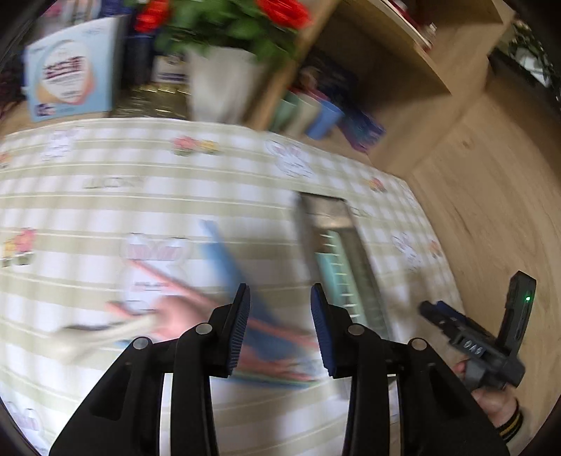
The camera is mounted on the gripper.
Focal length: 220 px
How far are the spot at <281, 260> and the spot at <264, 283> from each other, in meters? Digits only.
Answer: 0.041
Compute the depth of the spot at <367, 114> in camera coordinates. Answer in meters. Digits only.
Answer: 0.590
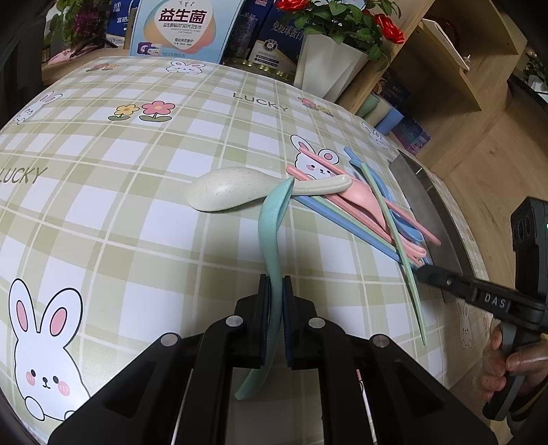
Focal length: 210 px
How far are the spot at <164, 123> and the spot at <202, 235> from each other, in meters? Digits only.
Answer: 0.142
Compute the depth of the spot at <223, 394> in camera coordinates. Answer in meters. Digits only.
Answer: 0.045
